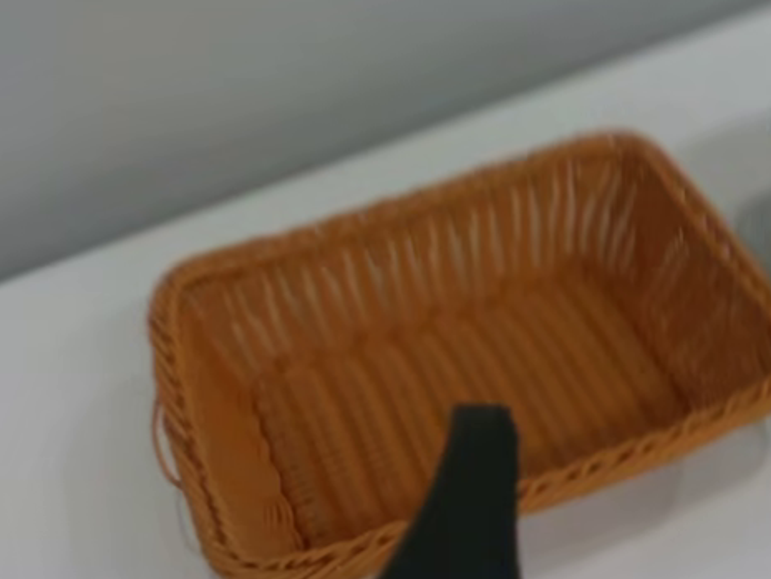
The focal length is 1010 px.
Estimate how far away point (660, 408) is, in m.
0.54
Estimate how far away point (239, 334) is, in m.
0.56
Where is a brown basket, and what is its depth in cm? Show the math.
Pixel: (471, 359)
Opposite edges: (158, 462), (741, 244)
Size in pixels = √((741 - 158)² + (462 - 244)²) = 622 px
Real size ≈ 32.5 cm
Distance = focal length × real size / size in pixels = 1010 × 32.5 / 622 = 52.8 cm
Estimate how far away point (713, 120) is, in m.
0.70
